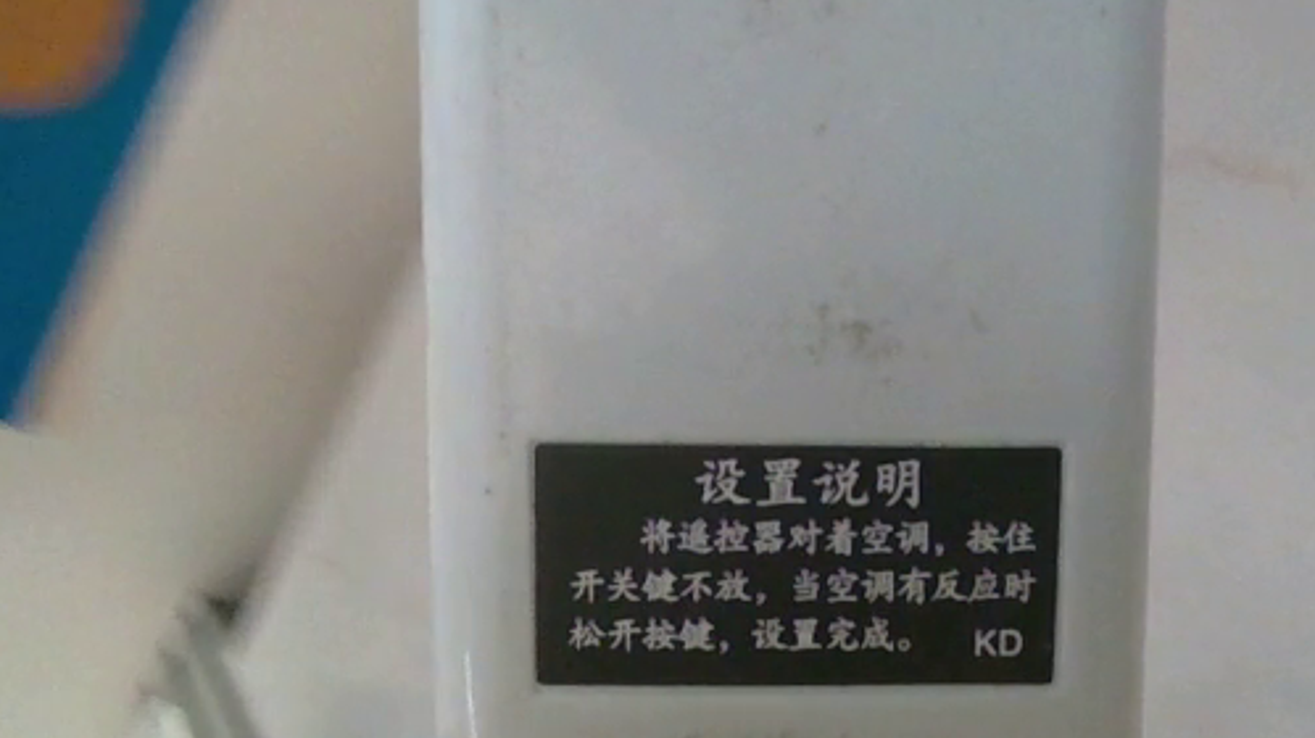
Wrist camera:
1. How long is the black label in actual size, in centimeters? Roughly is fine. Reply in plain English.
around 4 cm
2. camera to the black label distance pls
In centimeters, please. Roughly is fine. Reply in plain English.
7 cm, roughly.
